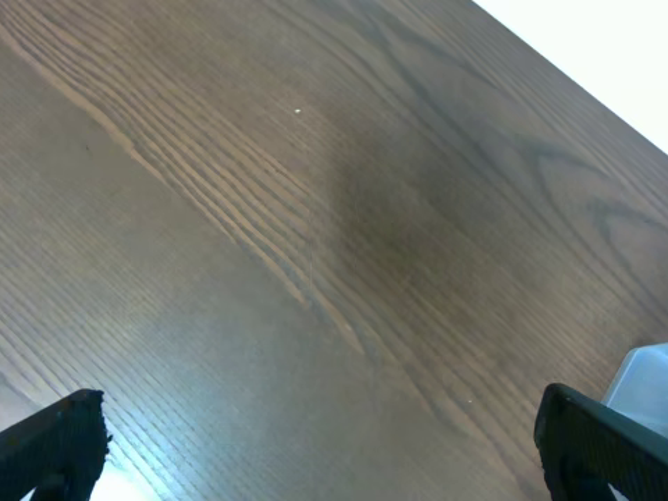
1. How long would a straight line from the surface at column 242, row 102 to the surface at column 370, row 46 be (centimeters)? Just the number.
13.9
2. the depth at the surface at column 632, row 63 (centimeters)? Just the number.
42.3
3. Next: depth of the surface at column 455, row 120 minus depth of the surface at column 352, row 319. Measure in centimeters. Just the number.
6.1
4. How far is the surface at column 494, row 181 from the surface at column 632, row 63 (centimeters)? Just the number.
16.3
5. Between the surface at column 352, row 319 and the surface at column 465, row 263, what's the distance (centimeters)? Just the number.
11.4
